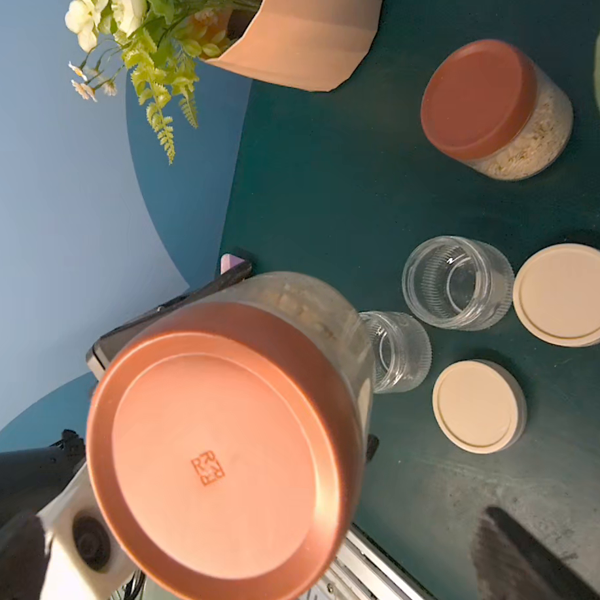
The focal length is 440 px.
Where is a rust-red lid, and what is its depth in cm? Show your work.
Pixel: (484, 86)
Endpoints: (443, 63), (515, 136)
Span in pixels = sqrt((515 - 443)^2 + (136 - 63)^2) = 103 px
Real span ≈ 8.1 cm
Depth = focal length * real span / span in pixels = 440 * 8.1 / 103 = 34.6 cm
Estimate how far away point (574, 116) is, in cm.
38.0
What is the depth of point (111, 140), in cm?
69.0
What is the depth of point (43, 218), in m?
0.669
